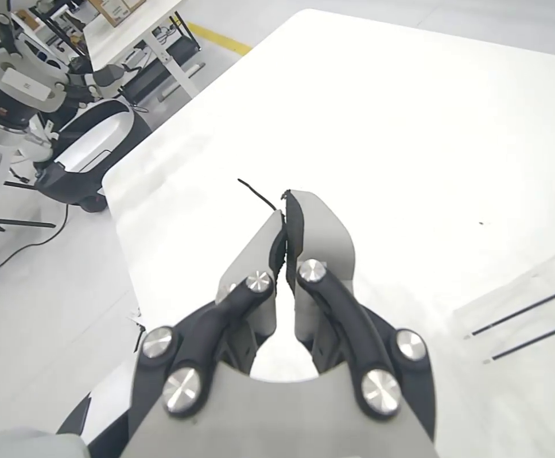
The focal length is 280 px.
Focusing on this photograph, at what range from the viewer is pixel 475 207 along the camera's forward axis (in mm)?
243

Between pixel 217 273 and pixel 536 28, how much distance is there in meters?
1.55

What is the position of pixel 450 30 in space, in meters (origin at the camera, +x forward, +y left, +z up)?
(1.110, -0.823, 0.936)

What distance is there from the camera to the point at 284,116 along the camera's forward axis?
0.41 metres

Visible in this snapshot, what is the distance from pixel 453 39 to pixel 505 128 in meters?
0.17

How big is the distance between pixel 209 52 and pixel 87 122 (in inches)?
42.90

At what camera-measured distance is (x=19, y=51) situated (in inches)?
11.26

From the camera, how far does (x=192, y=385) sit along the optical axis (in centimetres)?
6.4

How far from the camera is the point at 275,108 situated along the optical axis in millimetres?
424

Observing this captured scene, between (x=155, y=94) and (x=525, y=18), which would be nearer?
(x=525, y=18)

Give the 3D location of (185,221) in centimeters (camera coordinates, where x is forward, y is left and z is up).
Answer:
(40.0, 13.6, 1.4)

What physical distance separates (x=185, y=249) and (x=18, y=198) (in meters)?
2.90

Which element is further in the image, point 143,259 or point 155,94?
point 155,94

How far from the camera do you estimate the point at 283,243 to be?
0.11 metres

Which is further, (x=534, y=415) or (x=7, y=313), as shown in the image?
(x=7, y=313)

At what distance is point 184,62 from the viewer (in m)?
2.13

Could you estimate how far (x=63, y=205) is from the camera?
199.3 centimetres
